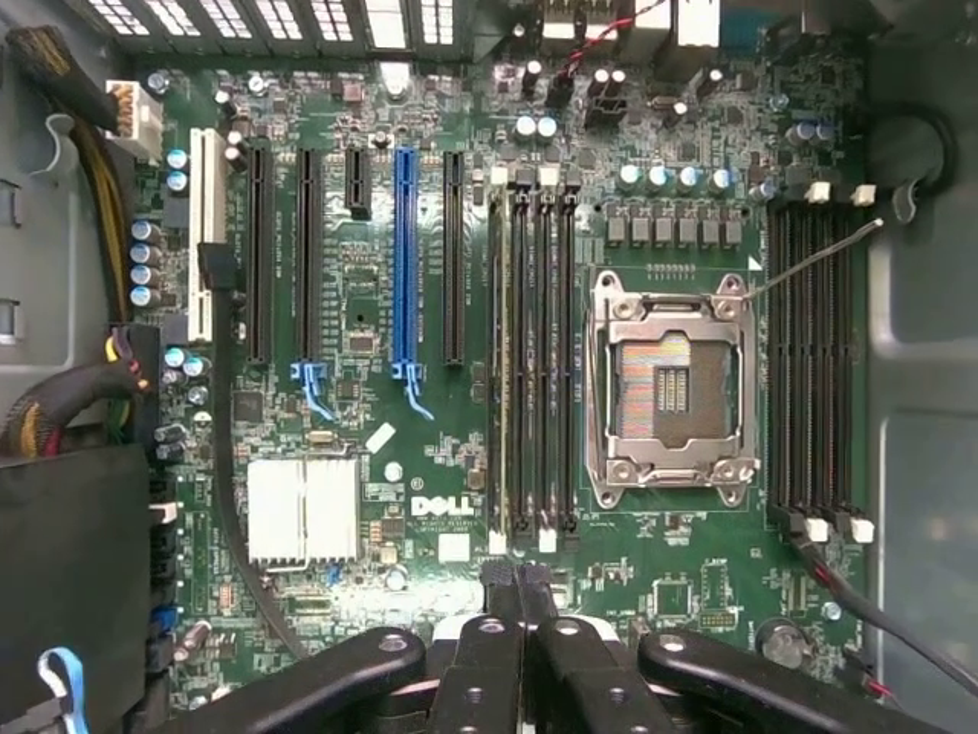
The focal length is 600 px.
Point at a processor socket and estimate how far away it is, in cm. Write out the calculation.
Position in the image: (670, 389)
Edges: (669, 295), (672, 487)
Apparent span = sqrt((672 - 669)^2 + (487 - 295)^2) = 192 px
Physical span ≈ 8.4 cm
Distance from the camera = focal length * physical span / apparent span = 600 * 8.4 / 192 = 26.2 cm
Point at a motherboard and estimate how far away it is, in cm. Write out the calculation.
Position in the image: (508, 350)
Edges: (165, 385), (863, 361)
Apparent span = sqrt((863 - 165)^2 + (385 - 361)^2) = 698 px
Physical span ≈ 30.5 cm
Distance from the camera = focal length * physical span / apparent span = 600 * 30.5 / 698 = 26.2 cm
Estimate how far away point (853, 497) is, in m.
0.272
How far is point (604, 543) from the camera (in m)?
0.264
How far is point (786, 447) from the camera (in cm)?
26.8
